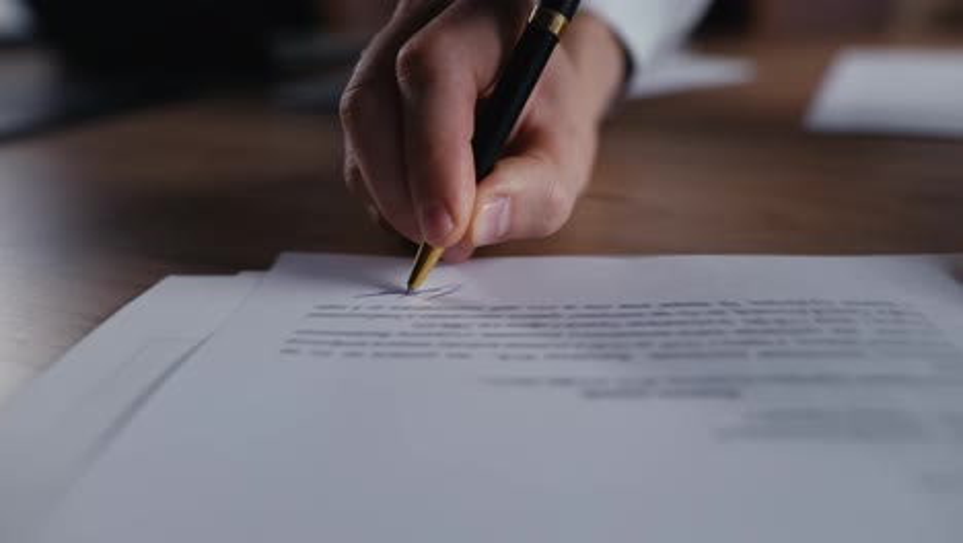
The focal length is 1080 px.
range to the pen barrel at pixel (511, 97) (cm) = 39
viewer distance to the white paper sheet at pixel (690, 75) (cm) = 70
lens-to-spot at pixel (869, 377) distance (cm) = 33
the white paper sheet at pixel (690, 75)–the pen barrel at pixel (511, 97) distance (cm) = 33
the spot at pixel (515, 81) depth estimate (cm) = 40
camera depth of the spot at pixel (223, 363) (cm) = 35
